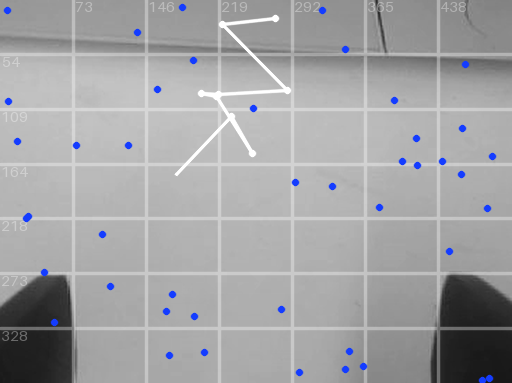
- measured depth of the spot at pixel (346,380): 9 in
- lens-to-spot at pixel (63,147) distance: 12 in
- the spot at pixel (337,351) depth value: 9 in
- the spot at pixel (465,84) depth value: 10 in
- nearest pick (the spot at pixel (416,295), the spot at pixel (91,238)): The spot at pixel (416,295)
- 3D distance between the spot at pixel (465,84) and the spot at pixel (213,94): 4 in
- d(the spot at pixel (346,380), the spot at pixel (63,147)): 6 in
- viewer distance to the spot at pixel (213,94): 11 in
